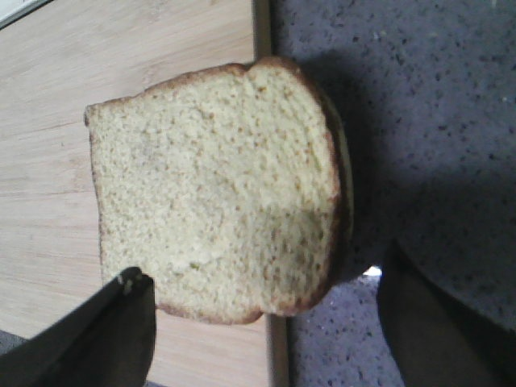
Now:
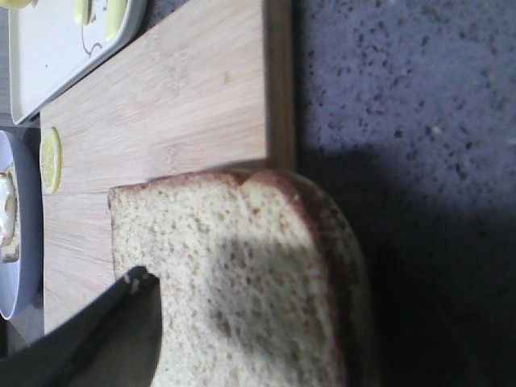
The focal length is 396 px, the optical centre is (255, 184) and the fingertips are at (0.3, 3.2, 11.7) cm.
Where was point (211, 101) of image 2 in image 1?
[196, 22]
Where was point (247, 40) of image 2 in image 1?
out of view
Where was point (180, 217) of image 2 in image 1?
[180, 112]
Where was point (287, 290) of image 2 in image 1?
[291, 142]
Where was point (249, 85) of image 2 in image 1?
[237, 3]
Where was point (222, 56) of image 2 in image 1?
out of view
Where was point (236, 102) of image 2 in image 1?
[223, 20]
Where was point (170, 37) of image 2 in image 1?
out of view
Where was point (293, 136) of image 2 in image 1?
[270, 50]
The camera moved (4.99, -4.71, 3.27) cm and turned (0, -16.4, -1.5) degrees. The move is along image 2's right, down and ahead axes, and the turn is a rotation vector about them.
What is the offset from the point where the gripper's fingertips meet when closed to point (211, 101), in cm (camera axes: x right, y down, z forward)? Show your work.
Same point in image 1: (196, 22)
Lens distortion: small
Corrected for the turn = (196, 22) rotated by (0, 16.4, 1.5) degrees = (314, 22)
Parallax in x = 314 − 211 = 103 px
Pixels from centre = 314 − 255 = 59 px
Depth = (focal length × move right − pixels from centre × move ahead) ÷ parallax = (396 × 4.99 − 59 × 3.27) ÷ 103 = (1976.04 − 192.93) ÷ 103 = 1783.11 ÷ 103 = 17.3 cm
Right of the camera = (x − centre x) × depth ÷ focal length = (211 − 255) × 17.3 ÷ 396 = -1.9 cm
Down from the camera = (y − centre y) × depth ÷ focal length = (101 − 184) × 17.3 ÷ 396 = -3.6 cm
From the fingertips = (right, down, depth) − fingertips = (-1.9, -3.6, 17.3) − (0.3, 3.2, 11.7) = (-2.2, -6.8, 5.6) cm
Would the fingertips close on that exact spot? no
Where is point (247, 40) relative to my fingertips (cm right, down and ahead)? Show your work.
Same point in image 1: out of view, so can't triangulate
Estimated depth ≈ 15.2 cm
Right of the camera = (x − centre x) × depth ÷ focal length = (247 − 255) × 15.2 ÷ 396 = -0.3 cm
Down from the camera = (y − centre y) × depth ÷ focal length = (40 − 184) × 15.2 ÷ 396 = -5.5 cm
From the fingertips = (right, down, depth) − fingertips = (-0.3, -5.5, 15.2) − (0.3, 3.2, 11.7) = (-0.6, -8.7, 3.5) cm
Would the fingertips close on that exact spot? no
